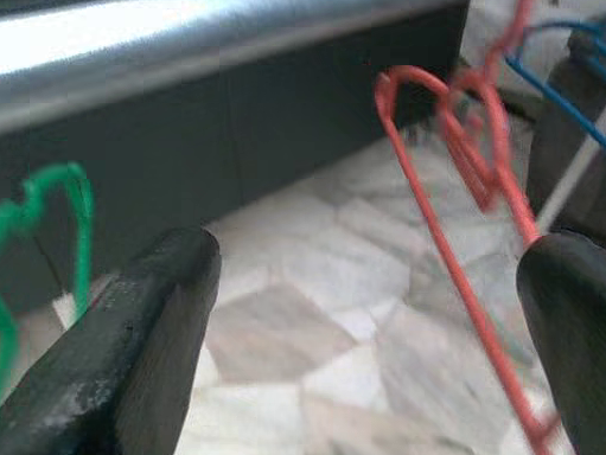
What's the camera depth reading for pixel (317, 392)? Report lengths in cm. Number only. -> 90.6
Pixel (535, 274) and pixel (83, 328): which is further from the camera? -> pixel (535, 274)
Pixel (90, 325) vs pixel (209, 207): is the first one nearer the camera? -> yes
Which one is farther, camera-wise: pixel (203, 289) or pixel (305, 337)? -> pixel (305, 337)
Length of the straight line joining pixel (305, 337) and pixel (83, 328)? Report lengths in cm. Number only. -> 96.6
